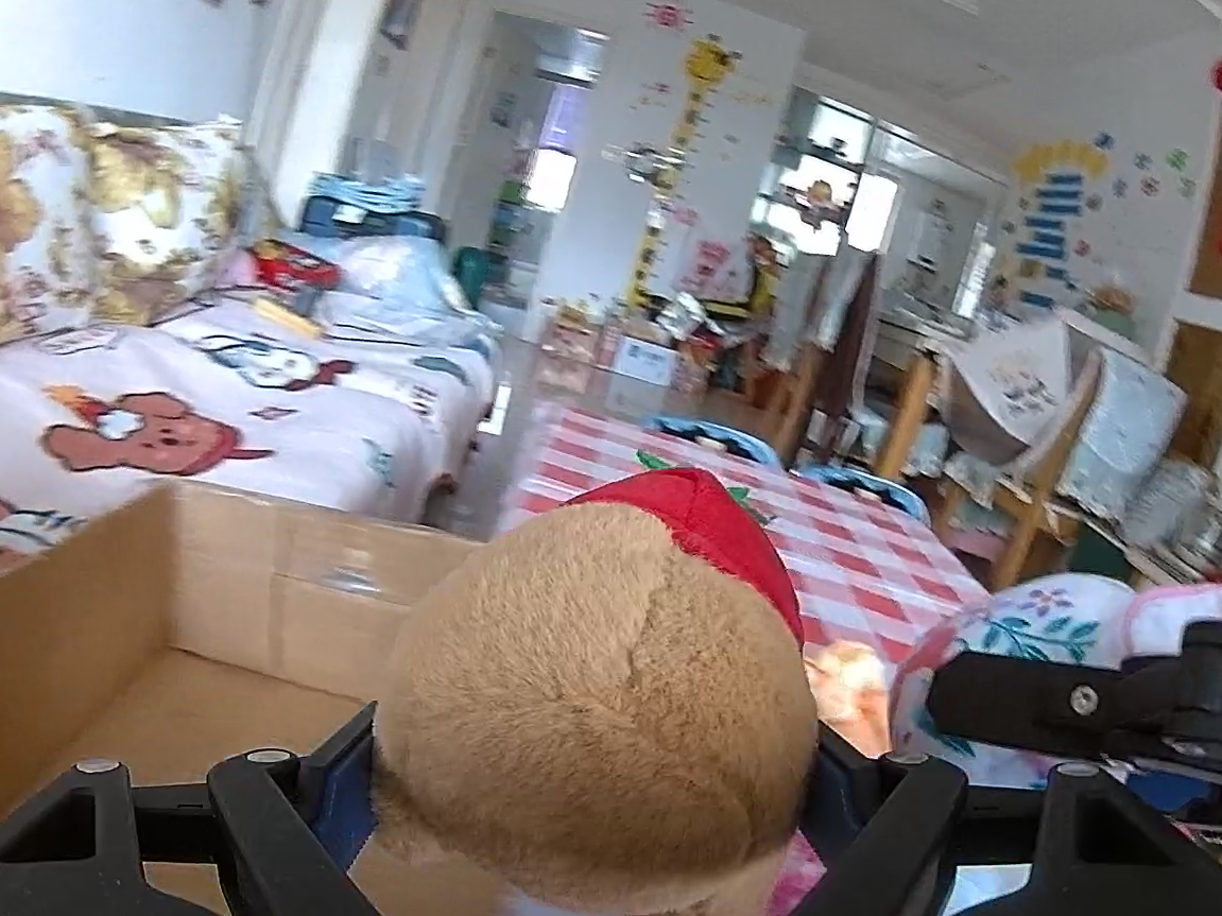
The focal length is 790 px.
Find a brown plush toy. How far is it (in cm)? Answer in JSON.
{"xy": [599, 708], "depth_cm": 10.2}
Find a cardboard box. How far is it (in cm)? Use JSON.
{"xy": [198, 626], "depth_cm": 34.1}
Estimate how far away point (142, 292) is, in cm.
112.4
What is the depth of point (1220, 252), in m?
1.568
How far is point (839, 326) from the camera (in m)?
2.174
